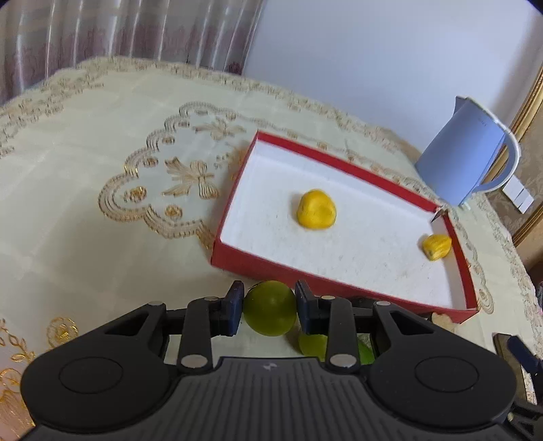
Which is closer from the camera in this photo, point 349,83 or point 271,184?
point 271,184

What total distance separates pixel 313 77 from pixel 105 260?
1.214 metres

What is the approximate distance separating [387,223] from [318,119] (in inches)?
11.12

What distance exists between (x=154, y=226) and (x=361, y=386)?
0.671ft

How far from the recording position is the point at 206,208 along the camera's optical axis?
0.790 feet

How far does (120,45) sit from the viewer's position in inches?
23.18

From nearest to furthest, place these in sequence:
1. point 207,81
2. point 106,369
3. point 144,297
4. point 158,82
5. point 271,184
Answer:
point 106,369 < point 144,297 < point 271,184 < point 158,82 < point 207,81

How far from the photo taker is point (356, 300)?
0.629ft

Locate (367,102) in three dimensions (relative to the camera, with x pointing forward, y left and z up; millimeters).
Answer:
(1044, -461, 584)

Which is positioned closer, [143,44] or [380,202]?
[380,202]

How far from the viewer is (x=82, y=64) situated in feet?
1.335

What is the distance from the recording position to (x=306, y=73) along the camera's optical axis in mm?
1070

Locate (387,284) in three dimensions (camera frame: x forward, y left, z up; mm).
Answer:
(249, -127, -63)

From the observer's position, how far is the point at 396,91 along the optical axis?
950 mm

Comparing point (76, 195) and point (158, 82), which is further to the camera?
point (158, 82)

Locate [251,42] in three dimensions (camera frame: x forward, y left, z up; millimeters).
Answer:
(1054, 95, 940)

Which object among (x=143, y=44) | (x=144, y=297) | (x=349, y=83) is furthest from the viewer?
(x=349, y=83)

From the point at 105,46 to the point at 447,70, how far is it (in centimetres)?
133.7

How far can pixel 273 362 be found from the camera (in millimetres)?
60

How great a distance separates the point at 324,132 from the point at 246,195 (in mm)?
271

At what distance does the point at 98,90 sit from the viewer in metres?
0.339

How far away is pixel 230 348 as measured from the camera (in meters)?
0.162

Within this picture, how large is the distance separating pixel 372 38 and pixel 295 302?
1.206m
